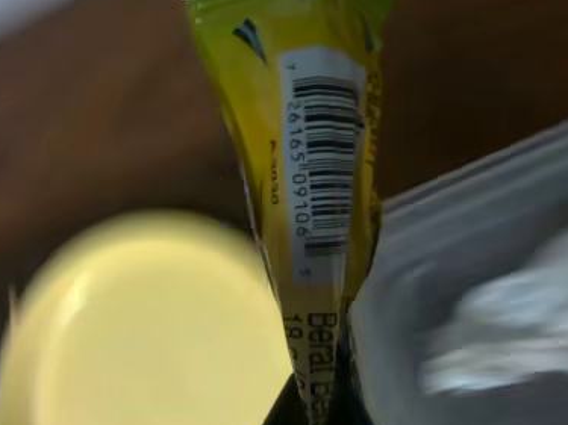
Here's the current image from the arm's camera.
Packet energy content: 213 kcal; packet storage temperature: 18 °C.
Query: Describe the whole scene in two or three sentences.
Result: A yellow-green packet with a white barcode label is held upright close to the camera, with dark gripper tips at the bottom of the view. Behind it, out of focus, are a pale yellow round object on the left and a grey tray-like container with something whitish in it on the right. The background surface is dark brown.
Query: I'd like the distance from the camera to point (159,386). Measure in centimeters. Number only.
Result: 26.7
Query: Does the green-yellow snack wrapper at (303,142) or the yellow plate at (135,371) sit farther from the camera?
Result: yellow plate
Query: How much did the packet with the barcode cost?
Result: The photo doesn't show what the packet cost, so I can't tell.
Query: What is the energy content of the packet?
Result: The packet's energy content is 213 kcal.
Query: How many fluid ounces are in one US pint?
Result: 16 US fluid ounces
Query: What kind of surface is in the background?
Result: A dark brown surface
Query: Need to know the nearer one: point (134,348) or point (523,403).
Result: point (523,403)
